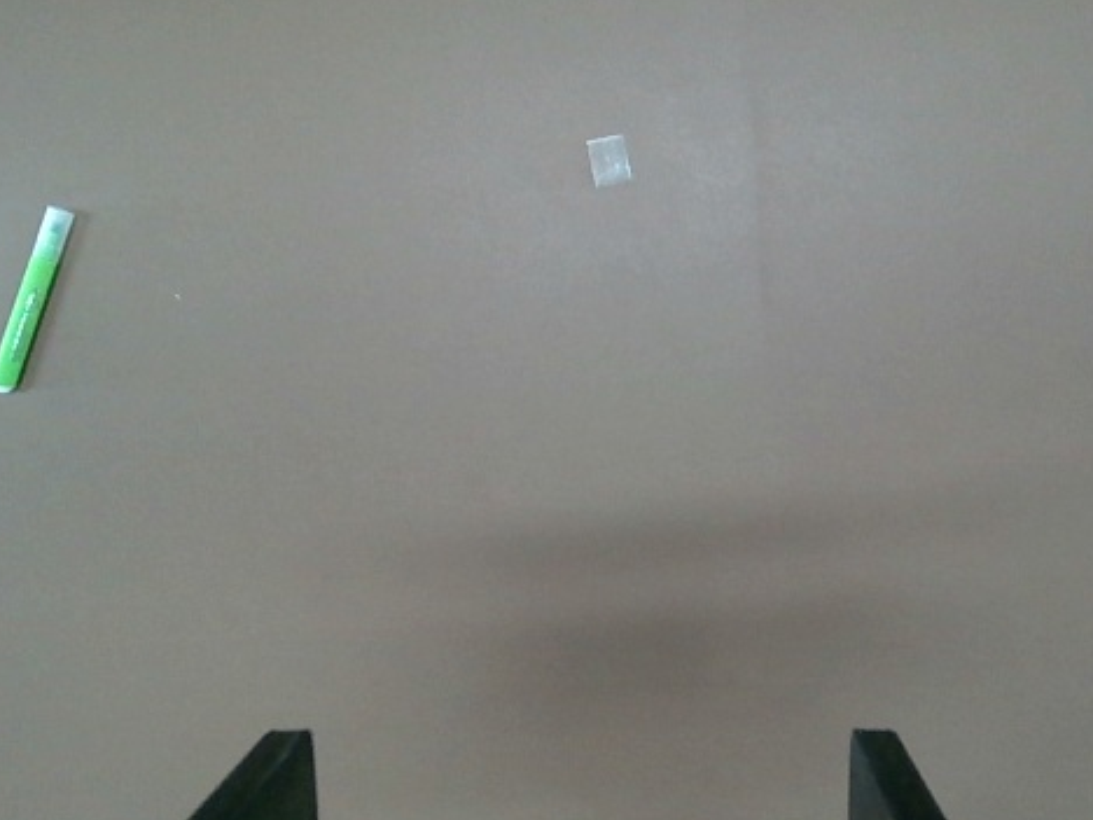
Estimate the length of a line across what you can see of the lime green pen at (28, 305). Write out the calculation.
Real size: about 12.9 cm
Edge pixels: (0, 390), (62, 209)
Apparent size = sqrt((62 - 0)^2 + (390 - 209)^2) = 191 px
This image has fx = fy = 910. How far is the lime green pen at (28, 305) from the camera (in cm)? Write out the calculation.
Depth = focal length * real size / apparent size = 910 * 12.9 / 191 = 61.5 cm
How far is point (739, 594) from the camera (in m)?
0.593
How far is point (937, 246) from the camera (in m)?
0.561
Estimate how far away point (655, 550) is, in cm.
59.3
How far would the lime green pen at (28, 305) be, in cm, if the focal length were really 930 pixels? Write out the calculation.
Depth = focal length * real size / apparent size = 930 * 12.9 / 191 = 62.8 cm
